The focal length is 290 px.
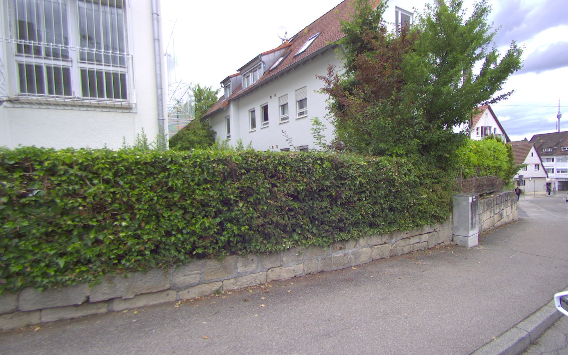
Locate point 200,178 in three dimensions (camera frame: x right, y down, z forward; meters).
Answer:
(-0.94, -0.01, 3.17)

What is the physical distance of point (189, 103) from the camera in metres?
6.57

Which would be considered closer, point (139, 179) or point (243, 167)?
point (139, 179)

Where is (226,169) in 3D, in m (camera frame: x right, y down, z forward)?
(-0.69, -0.11, 3.35)

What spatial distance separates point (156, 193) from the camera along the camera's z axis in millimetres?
2995

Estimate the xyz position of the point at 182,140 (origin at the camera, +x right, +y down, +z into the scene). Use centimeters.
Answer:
(-796, -289, 2225)

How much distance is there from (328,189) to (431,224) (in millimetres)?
2844

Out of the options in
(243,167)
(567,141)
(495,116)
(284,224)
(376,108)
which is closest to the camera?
(243,167)

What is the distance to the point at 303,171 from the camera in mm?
3956

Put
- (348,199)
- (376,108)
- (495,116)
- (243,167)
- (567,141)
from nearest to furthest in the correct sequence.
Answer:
(243,167) → (348,199) → (376,108) → (495,116) → (567,141)

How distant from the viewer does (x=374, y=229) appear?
190 inches

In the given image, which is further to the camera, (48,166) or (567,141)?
(567,141)

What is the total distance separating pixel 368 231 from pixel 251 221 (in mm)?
2186

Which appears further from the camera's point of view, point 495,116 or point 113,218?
point 495,116

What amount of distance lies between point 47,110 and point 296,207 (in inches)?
178

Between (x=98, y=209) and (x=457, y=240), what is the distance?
6612mm

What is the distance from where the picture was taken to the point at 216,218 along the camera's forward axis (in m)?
3.34

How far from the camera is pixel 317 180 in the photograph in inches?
163

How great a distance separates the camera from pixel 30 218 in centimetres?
249

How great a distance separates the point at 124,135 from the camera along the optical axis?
5.46 metres

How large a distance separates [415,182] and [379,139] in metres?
1.01

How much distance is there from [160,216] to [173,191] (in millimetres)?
276

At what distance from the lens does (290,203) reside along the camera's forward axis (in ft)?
12.7
